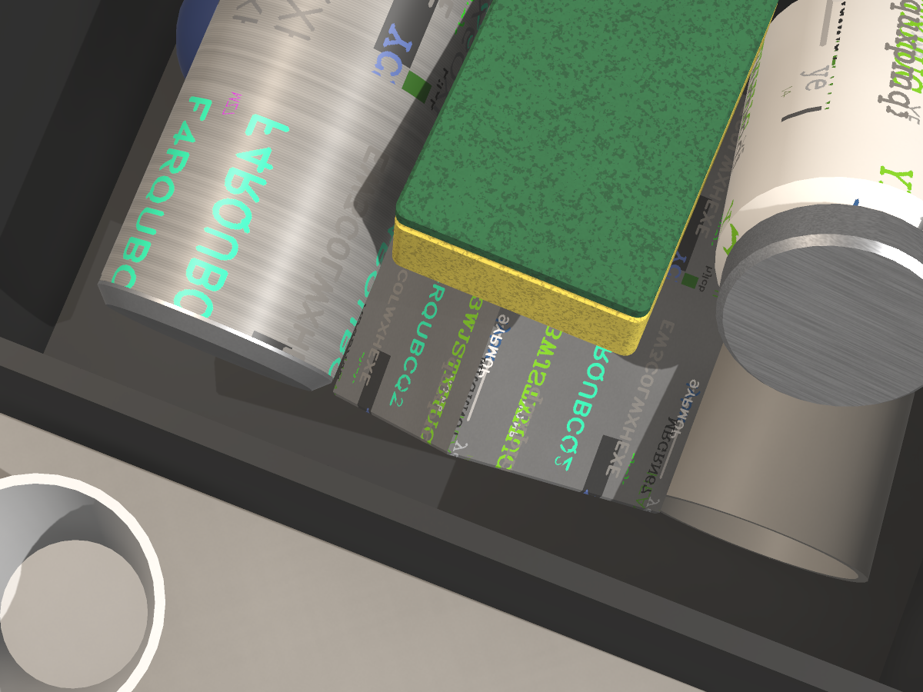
the depth at the surface at column 514, row 386? In millimetres, please. Roughly is fine.
620
How much more depth does the surface at column 418, row 453 have than the surface at column 614, row 178? In millimetres, please. Roughly is fine.
167
What's the depth to the surface at column 381, row 597? In millimetres, please. Roughly is fine.
718
Guess how far the surface at column 38, row 261 is from the lens. In millimetres, please. Roughly is fine.
674
Please report the distance between the lens and the surface at column 154, row 604. In millimetres, please. Roughly is fine.
642
Find the depth of the surface at column 121, row 61. In millimetres, please. Roughly is fine.
680
Straight-line distance, the surface at column 418, row 453 to the surface at column 514, row 386? In millimetres, please. Roughly is fine.
108
